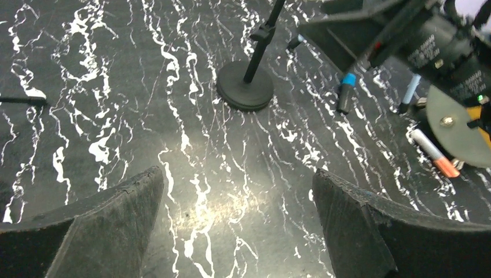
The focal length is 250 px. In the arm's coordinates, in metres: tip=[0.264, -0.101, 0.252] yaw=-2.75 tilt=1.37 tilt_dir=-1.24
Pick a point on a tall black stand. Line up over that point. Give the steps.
Tall black stand: pixel (246, 90)
Where the gripper would land: (195, 229)
Error right in the image: about 0.072 m
Error up in the image: about 0.246 m
Image right, in the arm's axes = (cos(yaw), sin(yaw)) = (cos(-2.75), sin(-2.75)) = (-0.924, -0.382)
Image up, in the arm's axes = (-sin(yaw), cos(yaw)) = (0.382, -0.924)
Move = error right * image right + error up * image up = 0.072 * (-0.924, -0.382) + 0.246 * (0.382, -0.924) = (0.027, -0.255) m
Target = tip + move = (0.264, -0.101) + (0.027, -0.255) = (0.291, -0.356) m
Length of the move = sqrt(0.027^2 + (-0.255)^2) = 0.256 m
Lined up before moving (within 0.02 m)? 0.256 >= 0.02, so no
